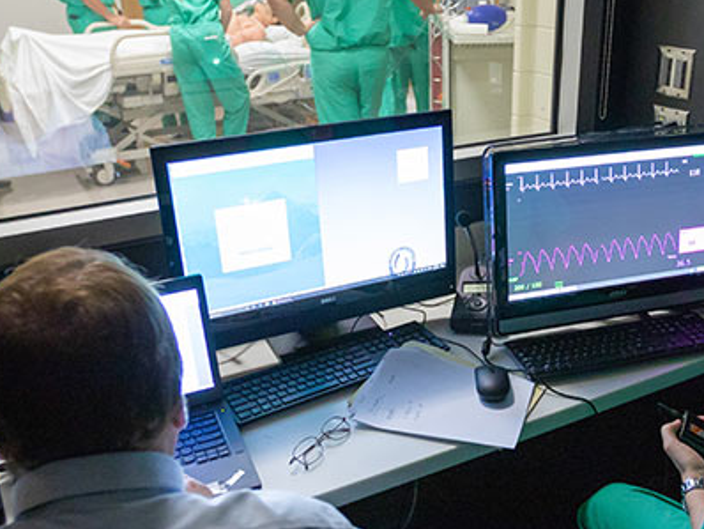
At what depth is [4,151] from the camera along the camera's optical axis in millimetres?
3656

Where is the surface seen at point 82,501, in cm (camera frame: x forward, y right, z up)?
(67, -22, -20)

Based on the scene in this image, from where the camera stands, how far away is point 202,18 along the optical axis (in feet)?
13.2

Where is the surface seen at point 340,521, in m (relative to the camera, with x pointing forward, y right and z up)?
(0.72, -0.01, -0.25)

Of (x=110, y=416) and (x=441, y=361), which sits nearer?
(x=110, y=416)

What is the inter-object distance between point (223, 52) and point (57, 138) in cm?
90

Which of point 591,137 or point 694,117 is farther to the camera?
point 694,117

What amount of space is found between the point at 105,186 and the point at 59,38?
3.33ft

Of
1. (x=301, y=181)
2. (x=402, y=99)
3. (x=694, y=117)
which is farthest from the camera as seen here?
(x=402, y=99)

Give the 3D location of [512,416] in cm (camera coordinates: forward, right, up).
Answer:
(129, 28, -27)

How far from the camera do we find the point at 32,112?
3845 millimetres

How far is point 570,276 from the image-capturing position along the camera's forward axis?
1.52 metres

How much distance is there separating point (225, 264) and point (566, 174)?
680 mm

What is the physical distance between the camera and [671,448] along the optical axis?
1.24m

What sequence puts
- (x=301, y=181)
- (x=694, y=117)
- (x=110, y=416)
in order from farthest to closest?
(x=694, y=117) > (x=301, y=181) > (x=110, y=416)

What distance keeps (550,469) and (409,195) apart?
988 mm

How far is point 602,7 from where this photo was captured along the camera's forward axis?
1.91 meters

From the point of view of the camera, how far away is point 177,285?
1.27m

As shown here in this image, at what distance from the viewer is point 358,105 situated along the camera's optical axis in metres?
3.72

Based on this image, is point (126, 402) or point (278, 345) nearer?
point (126, 402)

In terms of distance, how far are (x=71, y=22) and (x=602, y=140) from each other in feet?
12.9

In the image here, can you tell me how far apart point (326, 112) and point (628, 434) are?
232 centimetres

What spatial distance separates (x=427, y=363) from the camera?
1.46 meters
